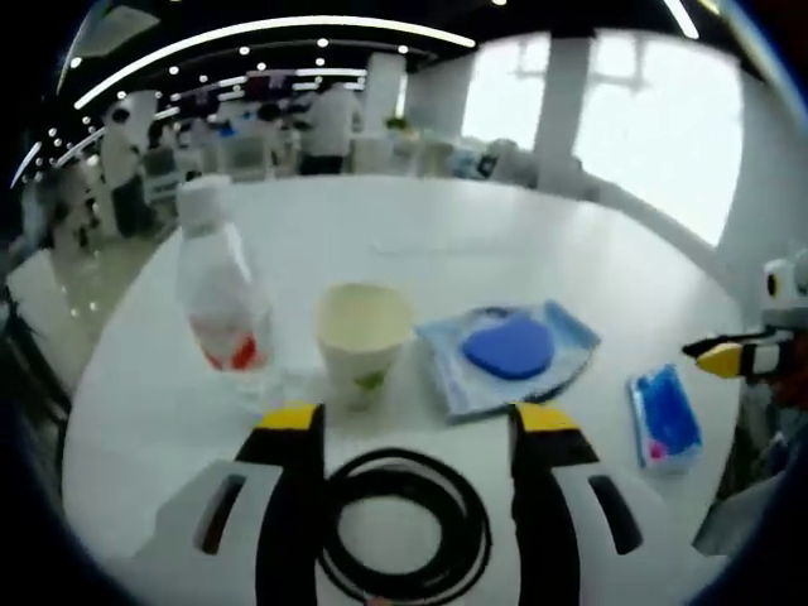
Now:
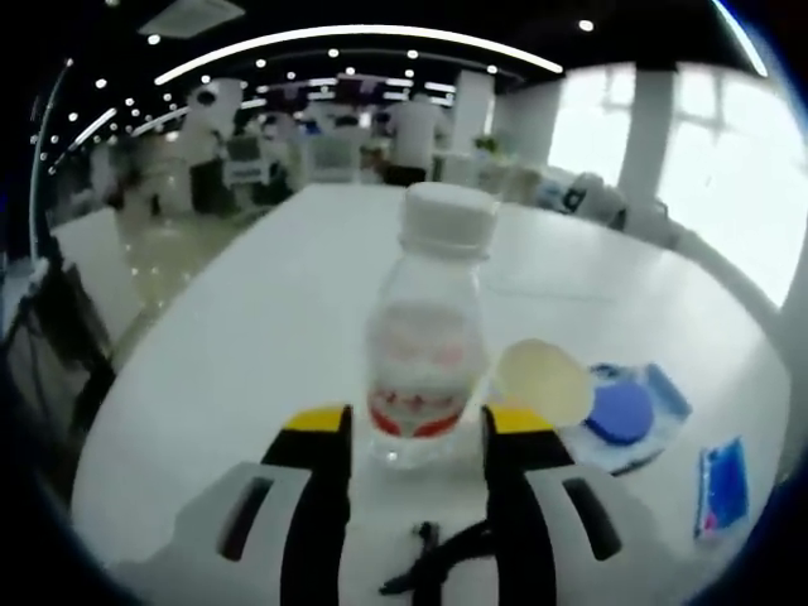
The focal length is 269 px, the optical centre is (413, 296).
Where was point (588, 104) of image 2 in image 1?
[502, 74]
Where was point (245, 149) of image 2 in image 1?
[161, 163]
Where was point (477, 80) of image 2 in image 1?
[389, 61]
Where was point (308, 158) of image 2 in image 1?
[223, 161]
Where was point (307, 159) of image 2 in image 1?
[222, 162]
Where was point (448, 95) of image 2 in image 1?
[360, 79]
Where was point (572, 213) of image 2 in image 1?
[486, 179]
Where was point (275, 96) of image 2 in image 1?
[188, 102]
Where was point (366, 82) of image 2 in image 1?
[275, 77]
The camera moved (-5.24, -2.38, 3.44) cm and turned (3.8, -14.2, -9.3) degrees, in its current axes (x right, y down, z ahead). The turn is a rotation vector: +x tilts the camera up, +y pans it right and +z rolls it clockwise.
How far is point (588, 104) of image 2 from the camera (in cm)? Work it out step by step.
In image 1: (502, 74)
Lens distortion: too large to triangulate
Depth ≈ 240.4 cm
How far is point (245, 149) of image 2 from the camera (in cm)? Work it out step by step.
In image 1: (161, 163)
Lens distortion: too large to triangulate
Depth ≈ 186.9 cm
